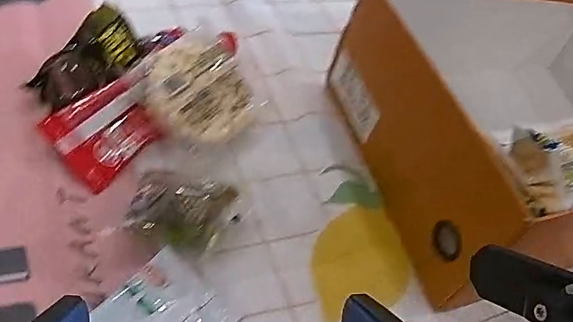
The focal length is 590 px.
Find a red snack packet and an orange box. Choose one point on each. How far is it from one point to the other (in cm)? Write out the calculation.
Red snack packet: at (104, 129), depth ≈ 40.0 cm
Orange box: at (406, 108), depth ≈ 37.4 cm
Offset in the image plane ≈ 20.3 cm
Depth offset = 40.0 − 37.4 = 2.6 cm
Total distance = √(offset in the image plane² + depth offset²) = √(20.3² + 2.6²) = 20.5 cm
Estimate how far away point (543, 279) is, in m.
0.155
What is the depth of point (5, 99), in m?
0.421
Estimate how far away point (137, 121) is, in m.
0.408
